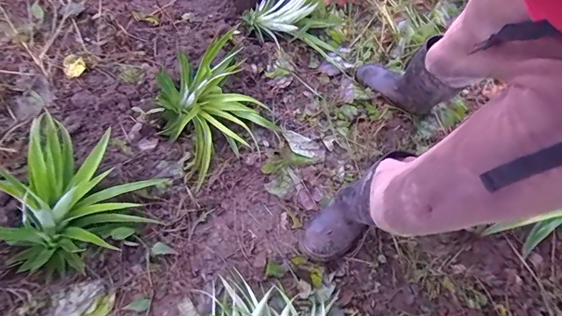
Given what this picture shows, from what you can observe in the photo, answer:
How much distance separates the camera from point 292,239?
3.181 feet

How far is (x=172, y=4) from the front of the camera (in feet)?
4.354

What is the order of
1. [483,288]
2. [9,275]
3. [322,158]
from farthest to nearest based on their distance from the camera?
[322,158] > [483,288] > [9,275]

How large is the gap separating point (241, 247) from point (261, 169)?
21.4 cm

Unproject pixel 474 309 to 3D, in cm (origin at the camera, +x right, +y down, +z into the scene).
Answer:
(45.6, 35.7, 90.7)

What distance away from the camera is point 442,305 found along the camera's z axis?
90.7cm

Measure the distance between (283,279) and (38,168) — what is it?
0.620 m

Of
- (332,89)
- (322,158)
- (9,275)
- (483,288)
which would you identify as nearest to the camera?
(9,275)

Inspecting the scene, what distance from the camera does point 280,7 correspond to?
1.256 metres

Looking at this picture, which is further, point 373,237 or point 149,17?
point 149,17

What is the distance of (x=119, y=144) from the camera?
996mm

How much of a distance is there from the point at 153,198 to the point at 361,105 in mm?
684

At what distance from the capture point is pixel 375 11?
56.29 inches

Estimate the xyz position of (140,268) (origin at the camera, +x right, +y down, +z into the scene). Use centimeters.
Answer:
(-32.8, 25.6, 89.9)

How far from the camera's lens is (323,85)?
4.044ft

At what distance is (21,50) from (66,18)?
168 mm

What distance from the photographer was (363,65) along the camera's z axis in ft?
4.248

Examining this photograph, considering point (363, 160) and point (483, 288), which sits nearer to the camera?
point (483, 288)

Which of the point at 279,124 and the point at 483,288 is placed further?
the point at 279,124

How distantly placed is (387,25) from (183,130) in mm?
855

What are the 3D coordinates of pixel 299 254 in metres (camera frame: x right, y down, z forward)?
(0.045, 0.234, 0.938)

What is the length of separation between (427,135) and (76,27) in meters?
1.166

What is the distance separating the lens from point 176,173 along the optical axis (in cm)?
97.2
